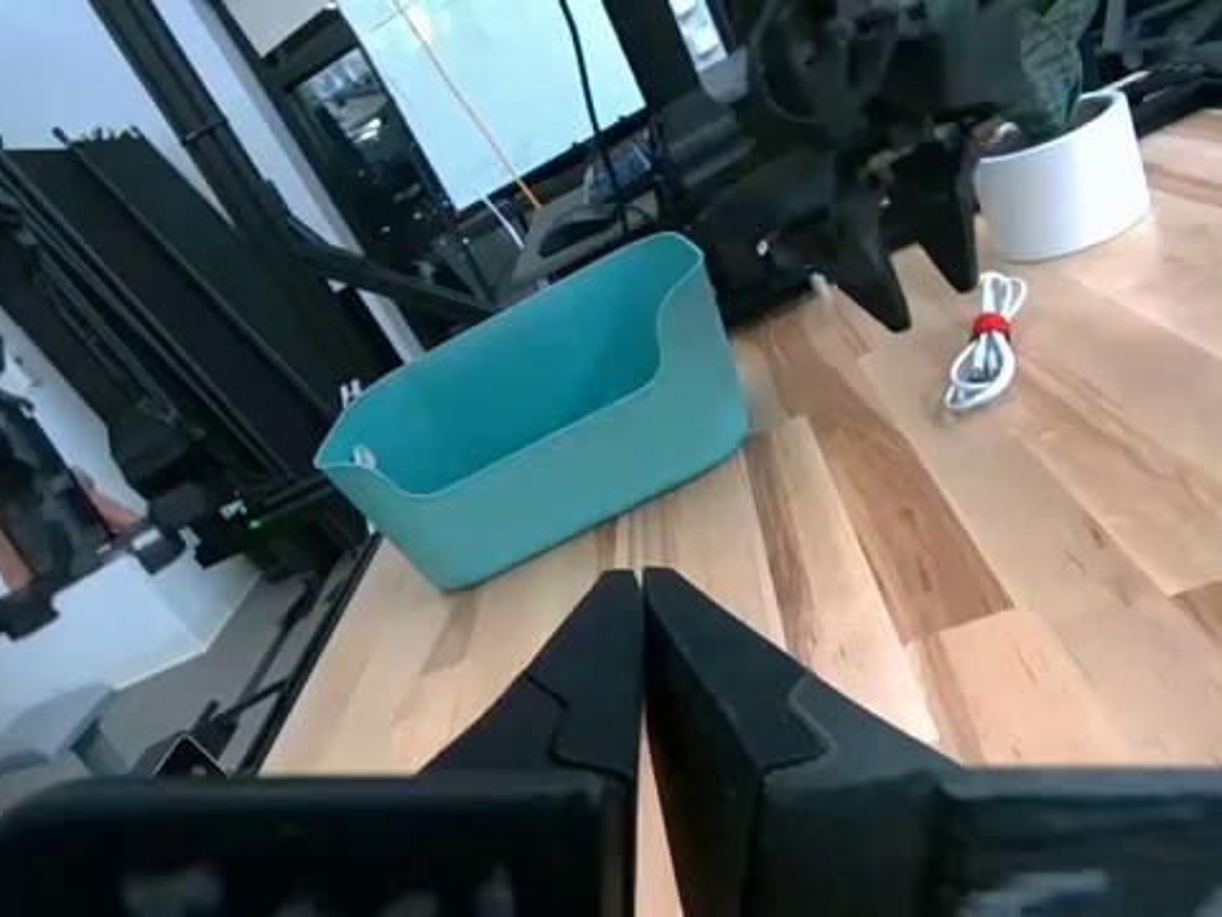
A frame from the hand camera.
Input: If you stood in front of the camera, facing it, which way, right or left, would you turn your head to look straight at the white plant pot at (1065,194)?
Output: left
Input: If the hand sits mid-frame, which side of it, right or left, has less room to spare because of the white plant pot at (1065,194)?
Output: right
